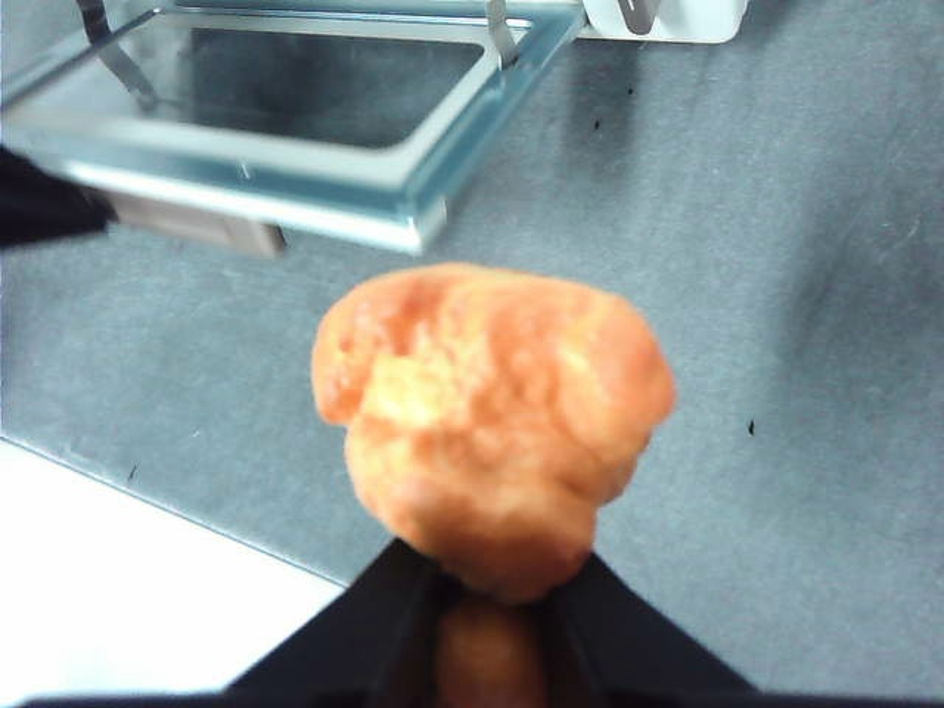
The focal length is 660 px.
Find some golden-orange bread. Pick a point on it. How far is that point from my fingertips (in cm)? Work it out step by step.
Where the fingertips would meet: pixel (489, 511), depth ≈ 12.3 cm
Golden-orange bread: pixel (487, 415), depth ≈ 8.6 cm
Ahead = object depth - fingertip depth = 8.6 - 12.3 = -3.7 cm
Right of the fingertips ≈ -0.1 cm
Down from the fingertips ≈ -2.1 cm
Total distance = sqrt(ahead^2 + right^2 + down^2) = sqrt((-3.7)^2 + (-0.1)^2 + (-2.1)^2) = 4.3 cm
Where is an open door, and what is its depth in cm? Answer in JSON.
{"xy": [297, 193], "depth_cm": 21.8}
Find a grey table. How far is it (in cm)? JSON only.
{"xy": [767, 295], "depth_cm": 29.1}
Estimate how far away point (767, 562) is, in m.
0.275
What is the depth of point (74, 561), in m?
0.408
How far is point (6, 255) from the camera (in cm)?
47.5
